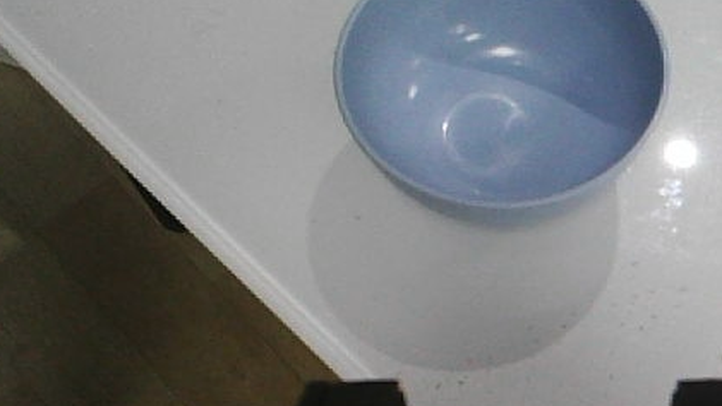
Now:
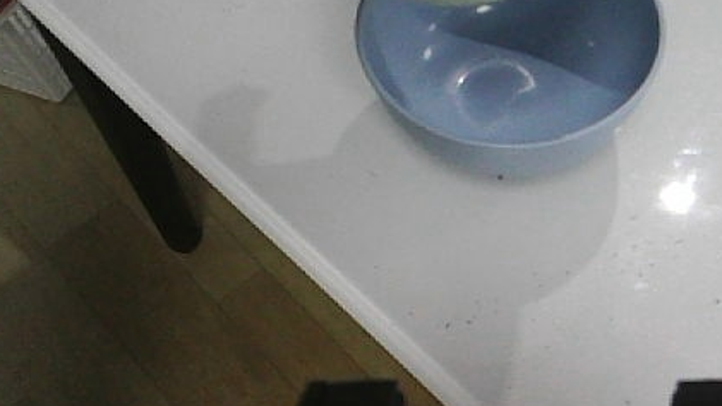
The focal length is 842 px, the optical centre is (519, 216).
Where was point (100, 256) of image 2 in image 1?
[93, 236]
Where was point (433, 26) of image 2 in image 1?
[417, 60]
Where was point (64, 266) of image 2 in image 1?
[57, 247]
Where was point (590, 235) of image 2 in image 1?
[589, 284]
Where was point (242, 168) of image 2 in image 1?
[219, 211]
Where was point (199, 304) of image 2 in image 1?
[195, 285]
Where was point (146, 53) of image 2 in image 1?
[115, 82]
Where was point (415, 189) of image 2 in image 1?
[403, 233]
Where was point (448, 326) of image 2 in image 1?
[439, 387]
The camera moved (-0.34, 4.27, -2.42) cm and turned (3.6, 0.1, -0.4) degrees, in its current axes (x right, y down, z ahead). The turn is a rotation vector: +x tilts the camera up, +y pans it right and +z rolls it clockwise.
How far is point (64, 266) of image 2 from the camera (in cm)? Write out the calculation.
Same point in image 1: (57, 247)
Lens distortion: small
With the camera's turn undone = (57, 247) rotated by (-3.6, -0.1, 0.4) degrees = (53, 297)
Shift in y = 297 - 266 = 31 px
Pixels from centre = 297 - 216 = 81 px
Depth = (focal length · move down - pixels from centre · move ahead) / shift = (842 · 4.27 - 81 · (-2.42)) / 31 = (3595.34 - (-196.02)) / 31 = 3791.36 / 31 = 122.3 cm
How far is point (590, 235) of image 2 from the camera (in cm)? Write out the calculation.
Same point in image 1: (589, 284)
Lens distortion: small
With the camera's turn undone = (589, 284) rotated by (-3.6, -0.1, 0.4) degrees = (587, 338)
Shift in y = 338 - 235 = 103 px
Pixels from centre = 338 - 216 = 122 px
Depth = (focal length · move down - pixels from centre · move ahead) / shift = (842 · 4.27 - 122 · (-2.42)) / 103 = (3595.34 - (-295.24)) / 103 = 3890.58 / 103 = 37.8 cm
